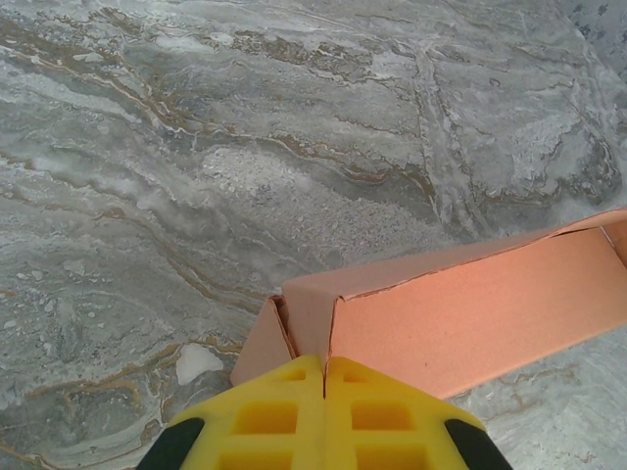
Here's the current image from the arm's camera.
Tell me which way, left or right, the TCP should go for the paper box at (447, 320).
right
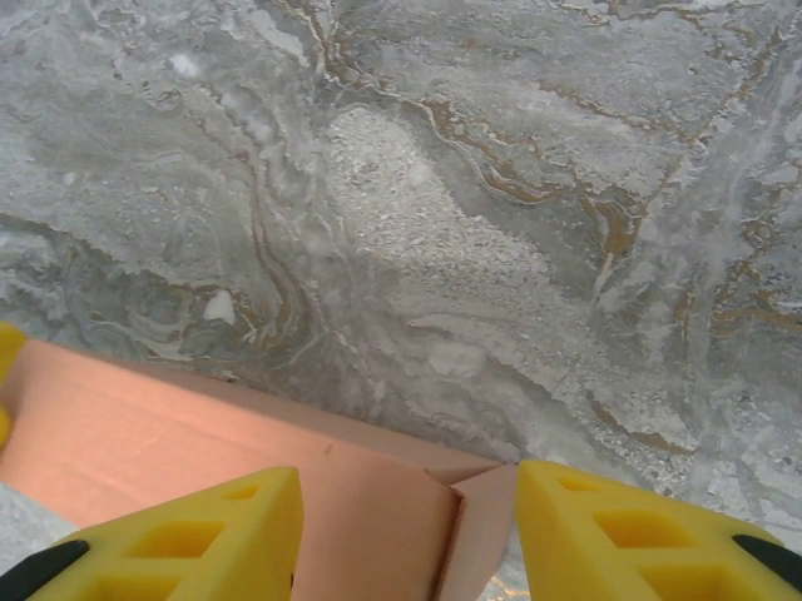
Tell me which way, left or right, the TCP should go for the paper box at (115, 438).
left
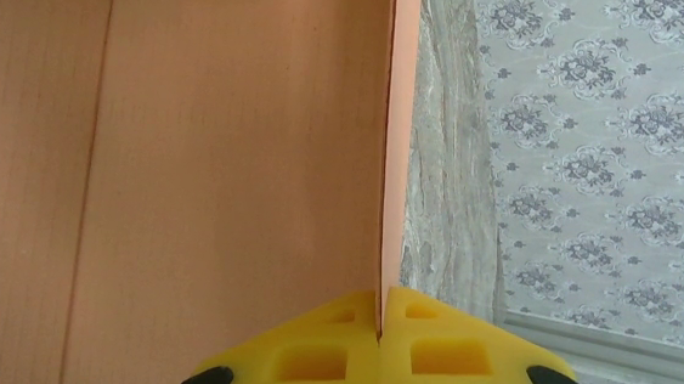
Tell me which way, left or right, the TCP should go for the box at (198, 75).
left
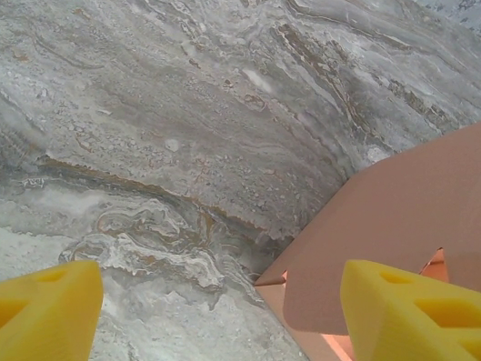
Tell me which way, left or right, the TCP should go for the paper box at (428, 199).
right
